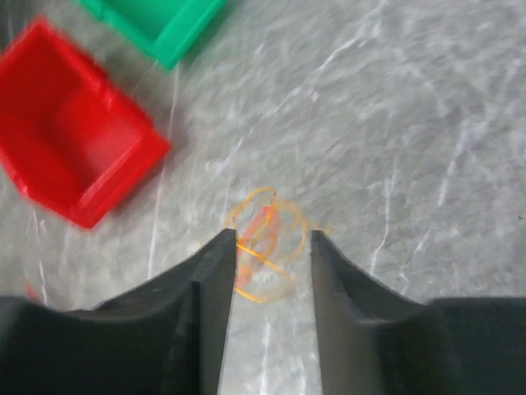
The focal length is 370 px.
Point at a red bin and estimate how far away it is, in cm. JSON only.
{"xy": [75, 142], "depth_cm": 41.1}
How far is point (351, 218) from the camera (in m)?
0.333
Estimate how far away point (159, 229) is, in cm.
37.0
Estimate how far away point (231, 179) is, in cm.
36.4
